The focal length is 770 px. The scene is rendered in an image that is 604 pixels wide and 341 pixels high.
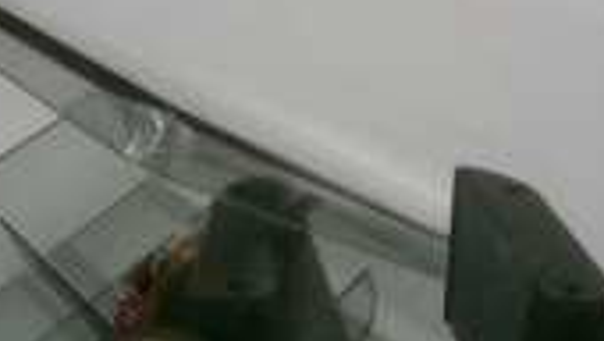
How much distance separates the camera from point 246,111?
0.321 meters

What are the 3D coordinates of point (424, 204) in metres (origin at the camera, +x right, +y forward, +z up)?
(0.042, 0.263, -0.012)

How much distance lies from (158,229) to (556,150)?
0.471ft

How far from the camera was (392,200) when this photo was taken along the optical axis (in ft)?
0.875

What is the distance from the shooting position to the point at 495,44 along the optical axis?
1.048 feet

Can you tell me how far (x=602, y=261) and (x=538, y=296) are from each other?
0.171m

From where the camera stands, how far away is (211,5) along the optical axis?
1.279 feet

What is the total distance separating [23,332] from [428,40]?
19.8 cm

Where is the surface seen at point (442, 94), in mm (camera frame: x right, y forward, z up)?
(55, 303, 30)

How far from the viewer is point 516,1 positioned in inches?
13.33

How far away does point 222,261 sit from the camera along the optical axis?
83 millimetres

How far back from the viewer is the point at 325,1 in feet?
1.211

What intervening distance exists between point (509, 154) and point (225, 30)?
160mm

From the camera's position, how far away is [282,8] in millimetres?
374

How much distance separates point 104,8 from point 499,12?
0.676 feet

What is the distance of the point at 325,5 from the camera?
0.367 meters

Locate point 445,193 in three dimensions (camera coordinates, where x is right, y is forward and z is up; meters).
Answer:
(0.049, 0.265, -0.008)
